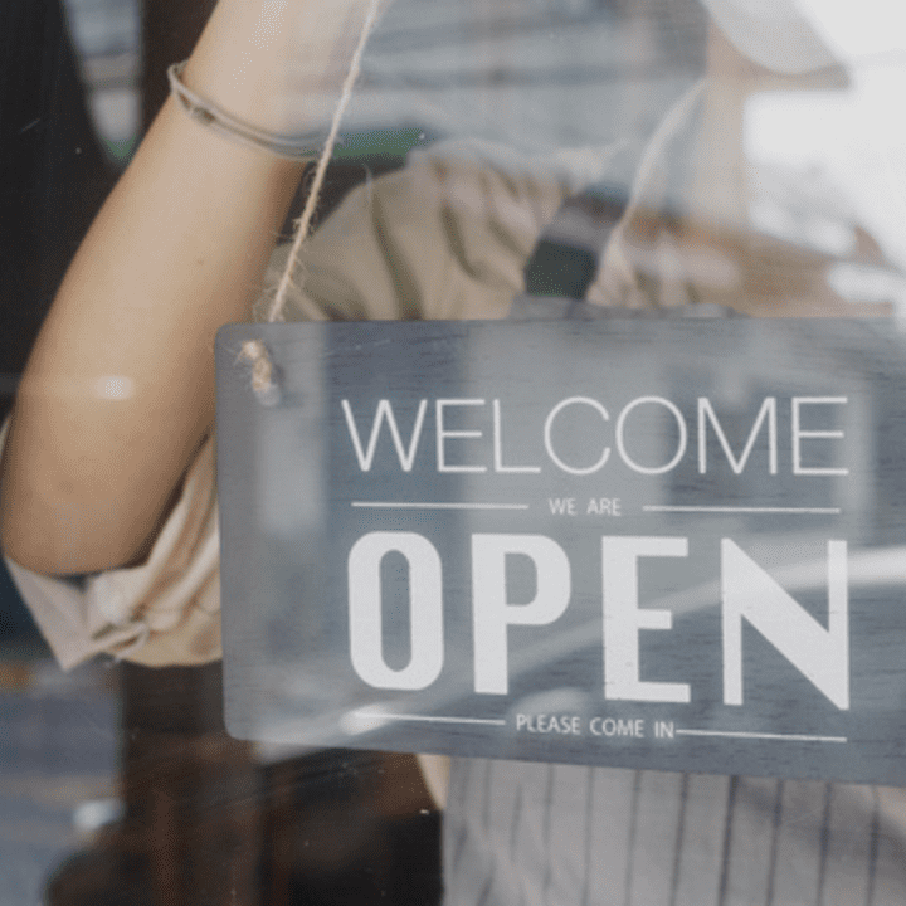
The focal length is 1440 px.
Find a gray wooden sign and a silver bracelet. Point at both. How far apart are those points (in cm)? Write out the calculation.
Gray wooden sign: at (610, 545), depth ≈ 53.4 cm
Silver bracelet: at (240, 127), depth ≈ 57.6 cm
Difference across the image ≈ 21.8 cm
Depth difference = 57.6 - 53.4 = 4.2 cm
Distance = sqrt(difference across the image^2 + depth difference^2) = sqrt(21.8^2 + 4.2^2) = 22.2 cm
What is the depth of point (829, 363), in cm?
51.1
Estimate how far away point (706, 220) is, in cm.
53.4
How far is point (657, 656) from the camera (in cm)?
53.0
